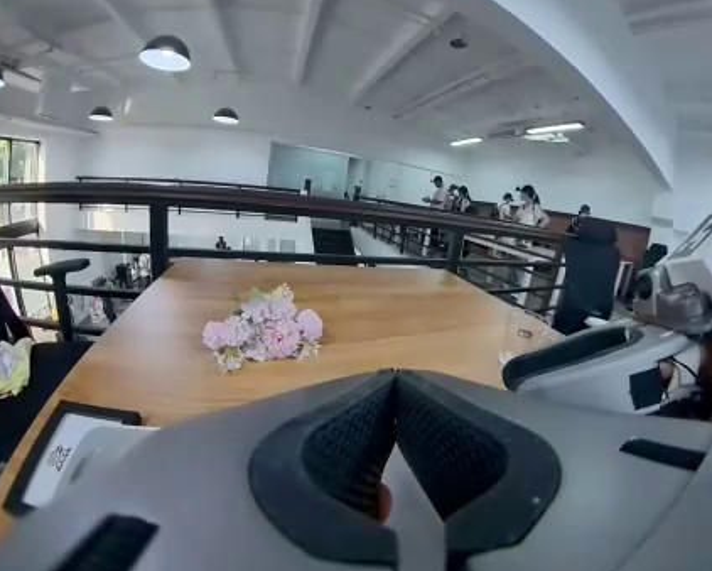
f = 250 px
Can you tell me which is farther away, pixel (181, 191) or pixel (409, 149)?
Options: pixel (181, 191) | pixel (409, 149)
pixel (409, 149)
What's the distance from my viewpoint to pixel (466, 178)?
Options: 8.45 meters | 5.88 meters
5.88 meters
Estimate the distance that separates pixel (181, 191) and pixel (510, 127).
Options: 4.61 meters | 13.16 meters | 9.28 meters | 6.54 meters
6.54 meters
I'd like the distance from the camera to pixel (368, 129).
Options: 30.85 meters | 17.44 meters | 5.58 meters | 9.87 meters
5.58 meters
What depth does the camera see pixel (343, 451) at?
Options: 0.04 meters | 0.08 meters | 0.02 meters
0.08 meters
